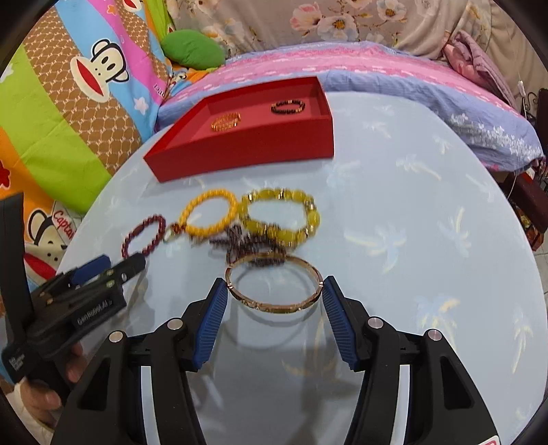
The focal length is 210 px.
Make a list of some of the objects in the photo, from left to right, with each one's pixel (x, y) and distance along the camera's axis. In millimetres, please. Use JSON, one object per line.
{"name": "dark brown bracelet", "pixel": [161, 221], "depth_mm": 210}
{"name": "red box", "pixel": [190, 147], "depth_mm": 217}
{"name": "gold bracelet", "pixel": [224, 122], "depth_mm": 355}
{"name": "dark brown bracelet", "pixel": [237, 245], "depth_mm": 166}
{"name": "gold bracelet", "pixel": [288, 239], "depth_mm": 157}

